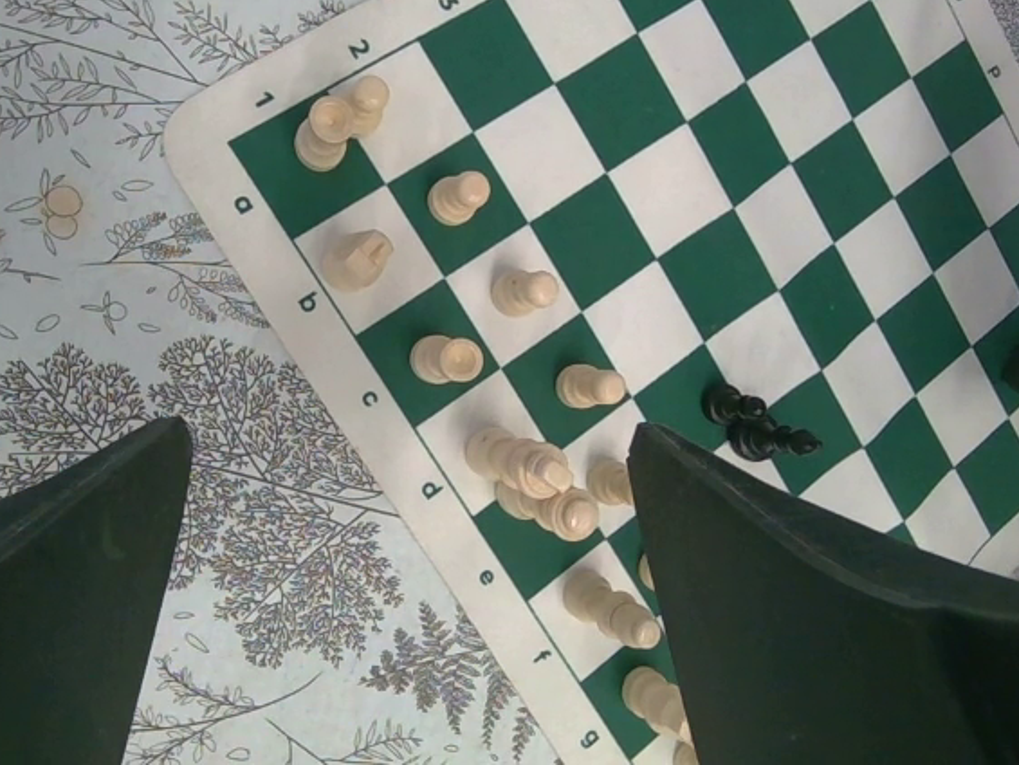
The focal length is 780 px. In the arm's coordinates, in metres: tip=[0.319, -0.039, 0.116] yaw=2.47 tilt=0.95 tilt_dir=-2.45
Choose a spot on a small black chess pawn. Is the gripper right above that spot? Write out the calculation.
Small black chess pawn: pixel (731, 405)
Spot straight below the gripper: (324, 415)
Error right in the image: about 0.151 m
Error up in the image: about 0.003 m
Image right, in the arm's axes = (cos(yaw), sin(yaw)) = (cos(2.47), sin(2.47)) = (-0.783, 0.622)
Image up, in the arm's axes = (-sin(yaw), cos(yaw)) = (-0.622, -0.783)
Move = error right * image right + error up * image up = 0.151 * (-0.783, 0.622) + 0.003 * (-0.622, -0.783) = (-0.120, 0.092) m
Goal = tip + move = (0.319, -0.039) + (-0.120, 0.092) = (0.199, 0.053) m
Distance to move = sqrt((-0.120)^2 + 0.092^2) = 0.151 m
Lined up (within 0.02 m)? 0.151 >= 0.02, so no
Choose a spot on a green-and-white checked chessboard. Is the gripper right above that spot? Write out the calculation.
Green-and-white checked chessboard: pixel (715, 101)
Spot straight below the gripper: (324, 415)
Error right in the image: about 0.147 m
Error up in the image: about 0.118 m
Image right, in the arm's axes = (cos(yaw), sin(yaw)) = (cos(2.47), sin(2.47)) = (-0.783, 0.622)
Image up, in the arm's axes = (-sin(yaw), cos(yaw)) = (-0.622, -0.783)
Move = error right * image right + error up * image up = 0.147 * (-0.783, 0.622) + 0.118 * (-0.622, -0.783) = (-0.188, -0.001) m
Goal = tip + move = (0.319, -0.039) + (-0.188, -0.001) = (0.131, -0.040) m
Distance to move = sqrt((-0.188)^2 + (-0.001)^2) = 0.188 m
Lined up (within 0.02 m)? 0.188 >= 0.02, so no
